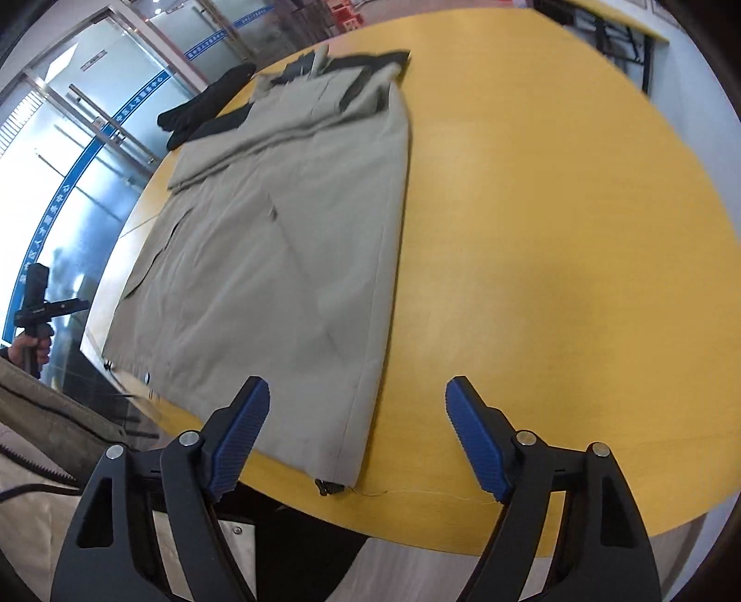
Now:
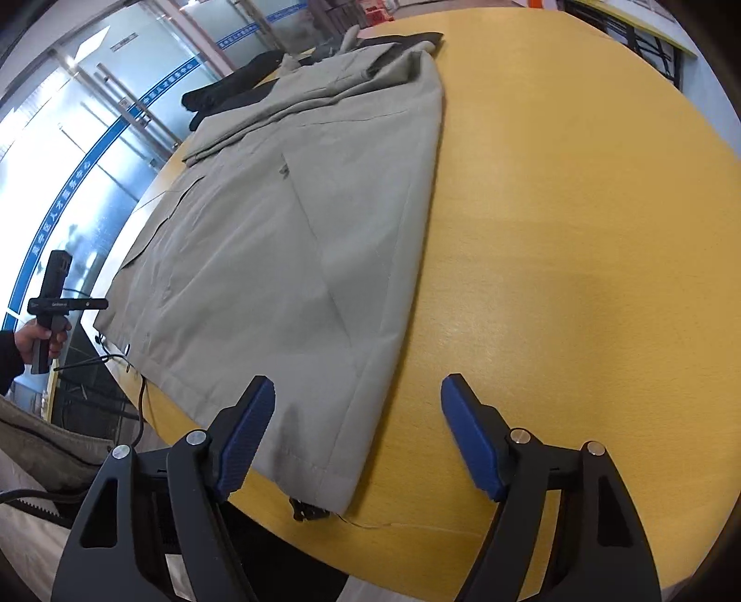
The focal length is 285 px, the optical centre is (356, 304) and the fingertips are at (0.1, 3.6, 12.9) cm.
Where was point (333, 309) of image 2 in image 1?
[330, 341]
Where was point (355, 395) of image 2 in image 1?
[353, 404]
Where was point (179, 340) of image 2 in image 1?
[201, 368]
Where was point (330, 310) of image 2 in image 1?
[327, 342]
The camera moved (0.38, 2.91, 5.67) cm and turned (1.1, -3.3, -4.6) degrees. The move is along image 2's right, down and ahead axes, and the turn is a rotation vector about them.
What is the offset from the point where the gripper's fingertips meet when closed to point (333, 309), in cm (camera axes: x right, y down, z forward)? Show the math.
In image 1: (330, 341)
Lens distortion: small
With the camera's turn undone = (330, 341) rotated by (-1.1, 3.3, 4.6) degrees = (343, 345)
Shift in y = 345 − 309 = 36 px
Pixels from centre = 345 − 304 = 41 px
Depth = (focal length × move down − pixels from centre × move ahead) / shift = (285 × 2.91 − 41 × 5.67) / 36 = (829.35 − 232.47) / 36 = 596.88 / 36 = 16.6 cm
Right of the camera = (x − centre x) × depth / focal length = (333 − 356) × 16.6 / 285 = -1.3 cm
Down from the camera = (y − centre y) × depth / focal length = (309 − 304) × 16.6 / 285 = 0.3 cm
Offset = (right, down, depth) − fingertips = (-1.3, 0.3, 16.6) − (0.1, 3.6, 12.9) = (-1.4, -3.3, 3.7) cm
Would closing now pinch that exact spot? no
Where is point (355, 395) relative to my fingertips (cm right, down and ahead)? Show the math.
In image 1: (353, 404)
Lens distortion: too large to triangulate
Depth ≈ 13.6 cm
Right of the camera ≈ -0.1 cm
Down from the camera ≈ 4.5 cm
Offset = (right, down, depth) − fingertips = (-0.1, 4.5, 13.6) − (0.1, 3.6, 12.9) = (-0.2, 0.9, 0.7) cm
Would closing now pinch that exact spot? maybe
